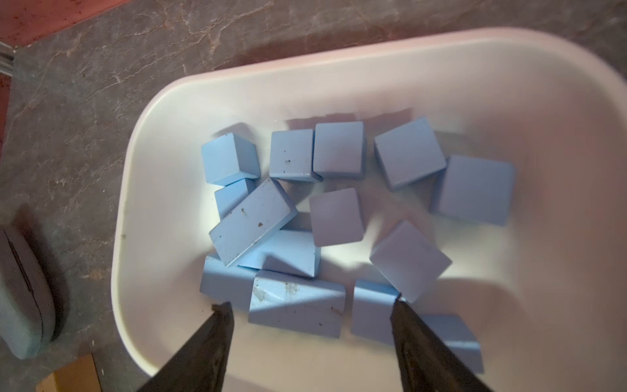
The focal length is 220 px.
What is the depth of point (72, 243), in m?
0.256
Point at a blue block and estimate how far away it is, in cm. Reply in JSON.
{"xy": [295, 304], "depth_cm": 14.2}
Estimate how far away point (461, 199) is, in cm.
11.5
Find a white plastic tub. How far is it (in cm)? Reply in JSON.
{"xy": [519, 98], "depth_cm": 10.1}
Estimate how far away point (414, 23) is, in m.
0.161
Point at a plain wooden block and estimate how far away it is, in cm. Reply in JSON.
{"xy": [406, 256], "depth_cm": 11.9}
